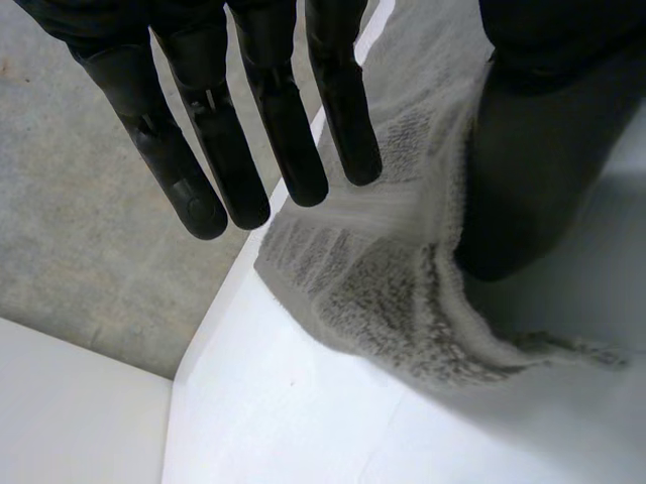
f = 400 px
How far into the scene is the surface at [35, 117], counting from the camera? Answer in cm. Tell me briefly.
55.2 cm.
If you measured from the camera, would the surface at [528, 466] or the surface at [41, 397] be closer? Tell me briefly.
Looks like the surface at [528, 466].
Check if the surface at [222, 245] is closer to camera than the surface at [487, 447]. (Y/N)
N
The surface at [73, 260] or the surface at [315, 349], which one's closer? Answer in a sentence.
That would be the surface at [315, 349].
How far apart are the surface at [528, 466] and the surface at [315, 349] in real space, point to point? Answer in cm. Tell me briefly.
Just about 14.1 cm.
